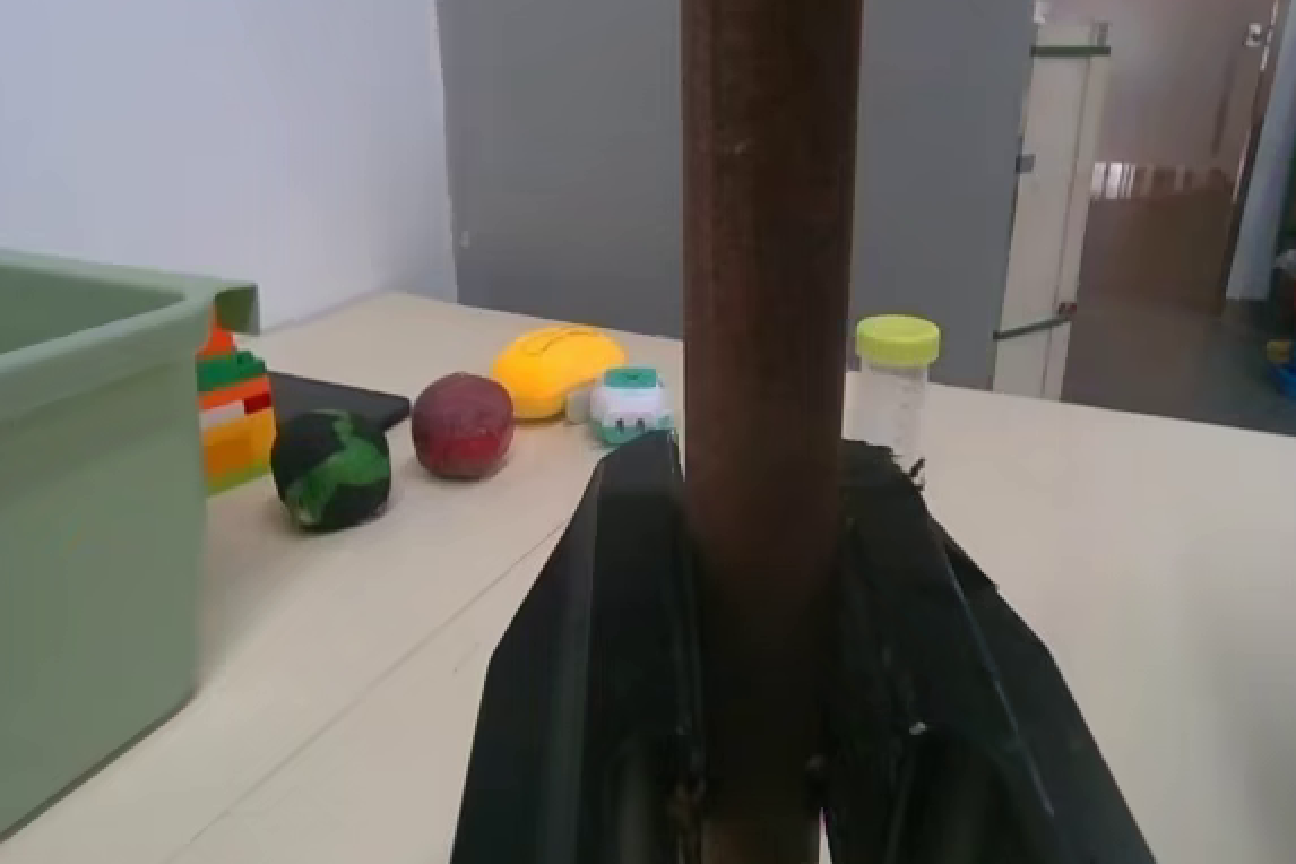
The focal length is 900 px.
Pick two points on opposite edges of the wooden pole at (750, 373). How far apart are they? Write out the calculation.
Actual size: about 1.2 cm
Endpoints: (686, 373), (842, 373)
Size in the image = 842 - 686 = 156 px
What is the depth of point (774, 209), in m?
0.062
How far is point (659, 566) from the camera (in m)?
0.067
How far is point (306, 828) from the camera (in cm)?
27.3
